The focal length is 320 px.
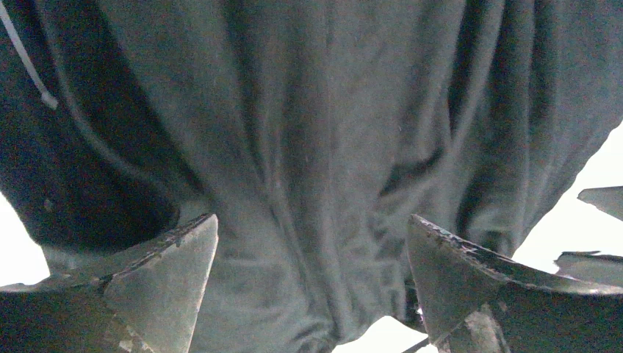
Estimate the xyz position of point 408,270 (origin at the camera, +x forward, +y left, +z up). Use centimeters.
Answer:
(28.2, -8.5, -8.1)

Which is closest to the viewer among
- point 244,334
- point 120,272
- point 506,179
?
point 120,272

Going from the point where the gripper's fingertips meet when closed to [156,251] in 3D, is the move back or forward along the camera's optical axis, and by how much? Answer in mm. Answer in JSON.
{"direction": "back", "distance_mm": 55}

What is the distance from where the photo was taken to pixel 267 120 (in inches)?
6.14

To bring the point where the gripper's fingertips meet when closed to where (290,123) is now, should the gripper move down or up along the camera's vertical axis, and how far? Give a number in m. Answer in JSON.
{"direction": "up", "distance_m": 0.048}

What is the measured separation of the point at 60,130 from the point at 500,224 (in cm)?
32.5

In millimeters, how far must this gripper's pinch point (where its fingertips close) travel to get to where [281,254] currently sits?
64

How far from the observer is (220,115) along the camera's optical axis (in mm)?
145

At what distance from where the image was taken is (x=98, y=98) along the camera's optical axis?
121 millimetres

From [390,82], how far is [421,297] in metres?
0.113

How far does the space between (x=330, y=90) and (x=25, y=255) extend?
16.0 centimetres

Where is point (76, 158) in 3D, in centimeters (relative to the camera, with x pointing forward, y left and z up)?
(12.8, 9.7, 0.9)

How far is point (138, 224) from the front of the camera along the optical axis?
6.07 inches

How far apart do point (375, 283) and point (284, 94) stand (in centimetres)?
18.7

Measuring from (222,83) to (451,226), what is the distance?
9.22 inches

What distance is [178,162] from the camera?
0.147 meters

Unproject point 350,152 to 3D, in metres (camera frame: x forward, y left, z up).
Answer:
(0.189, -0.022, 0.016)

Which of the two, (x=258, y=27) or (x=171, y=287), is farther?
(x=258, y=27)

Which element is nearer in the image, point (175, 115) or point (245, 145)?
point (175, 115)

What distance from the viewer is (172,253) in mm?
101

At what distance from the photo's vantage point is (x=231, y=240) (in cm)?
17.9

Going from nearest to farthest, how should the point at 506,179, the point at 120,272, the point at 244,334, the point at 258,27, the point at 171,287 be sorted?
the point at 120,272 → the point at 171,287 → the point at 258,27 → the point at 244,334 → the point at 506,179

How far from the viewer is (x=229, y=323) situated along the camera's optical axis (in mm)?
216

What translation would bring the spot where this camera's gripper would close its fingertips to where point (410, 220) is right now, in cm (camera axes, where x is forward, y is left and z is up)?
(-0.8, -4.6, 0.0)

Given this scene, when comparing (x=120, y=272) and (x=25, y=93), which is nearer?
(x=120, y=272)

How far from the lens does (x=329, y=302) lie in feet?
0.834

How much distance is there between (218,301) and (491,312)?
16.5 cm
